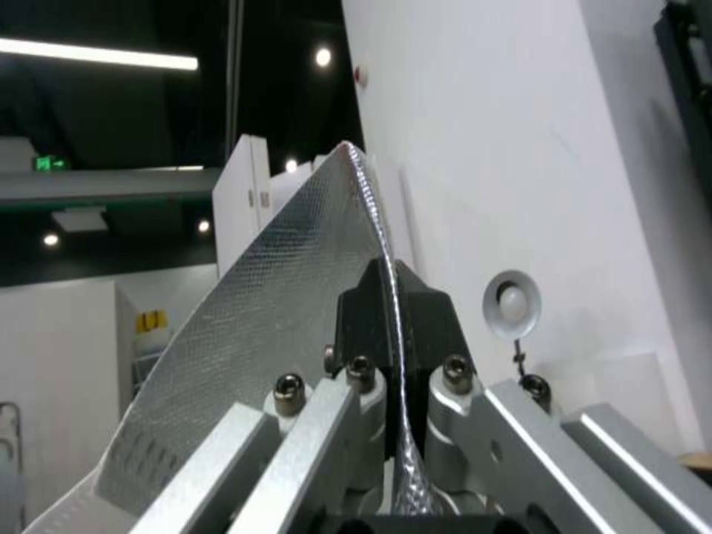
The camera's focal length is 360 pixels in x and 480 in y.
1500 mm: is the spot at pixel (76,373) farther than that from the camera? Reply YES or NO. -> YES
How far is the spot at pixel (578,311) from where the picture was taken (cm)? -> ~94.1 cm
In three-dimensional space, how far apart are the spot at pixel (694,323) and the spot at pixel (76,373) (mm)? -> ~3694 mm
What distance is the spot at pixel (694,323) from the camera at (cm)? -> ~76.9 cm
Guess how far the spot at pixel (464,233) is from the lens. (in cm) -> ~131.0 cm
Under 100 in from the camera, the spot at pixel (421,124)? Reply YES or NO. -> YES
